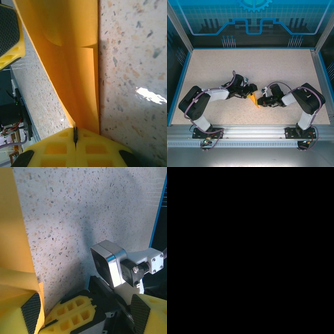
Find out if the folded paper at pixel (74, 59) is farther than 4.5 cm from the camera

yes

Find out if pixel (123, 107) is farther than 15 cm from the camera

no

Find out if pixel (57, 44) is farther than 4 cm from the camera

yes

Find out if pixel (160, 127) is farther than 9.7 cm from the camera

no

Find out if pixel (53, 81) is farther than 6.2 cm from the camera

yes

